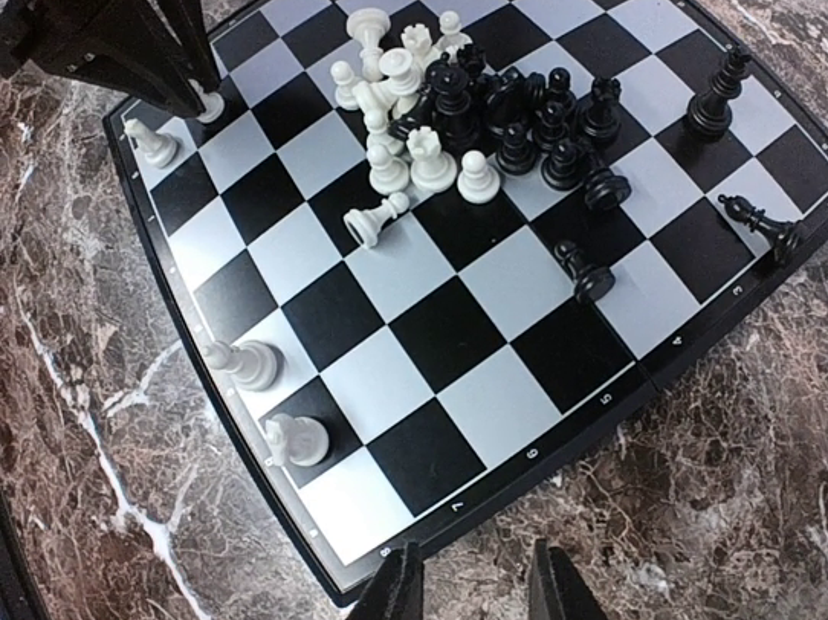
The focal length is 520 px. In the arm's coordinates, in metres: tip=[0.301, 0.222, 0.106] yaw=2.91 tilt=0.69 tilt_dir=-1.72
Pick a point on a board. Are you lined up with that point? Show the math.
Board: pixel (446, 353)
Where the gripper would land if lowered vertically: (494, 511)
Error right in the image: about -0.016 m
Error up in the image: about 0.056 m
Image right, in the arm's axes = (cos(yaw), sin(yaw)) = (cos(2.91), sin(2.91)) = (-0.973, 0.230)
Image up, in the arm's axes = (-sin(yaw), cos(yaw)) = (-0.230, -0.973)
Move = error right * image right + error up * image up = -0.016 * (-0.973, 0.230) + 0.056 * (-0.230, -0.973) = (0.003, -0.058) m
Target = tip + move = (0.301, 0.222) + (0.003, -0.058) = (0.304, 0.164) m
Distance to move = sqrt(0.003^2 + (-0.058)^2) = 0.058 m
Lined up (within 0.02 m)? 0.058 >= 0.02, so no
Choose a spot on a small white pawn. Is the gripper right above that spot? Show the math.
Small white pawn: pixel (364, 223)
Where the gripper would land if lowered vertically: (494, 511)
Error right in the image: about -0.044 m
Error up in the image: about 0.101 m
Image right, in the arm's axes = (cos(yaw), sin(yaw)) = (cos(2.91), sin(2.91)) = (-0.973, 0.230)
Image up, in the arm's axes = (-sin(yaw), cos(yaw)) = (-0.230, -0.973)
Move = error right * image right + error up * image up = -0.044 * (-0.973, 0.230) + 0.101 * (-0.230, -0.973) = (0.020, -0.108) m
Target = tip + move = (0.301, 0.222) + (0.020, -0.108) = (0.321, 0.114) m
Distance to move = sqrt(0.020^2 + (-0.108)^2) = 0.110 m
Lined up (within 0.02 m)? 0.110 >= 0.02, so no
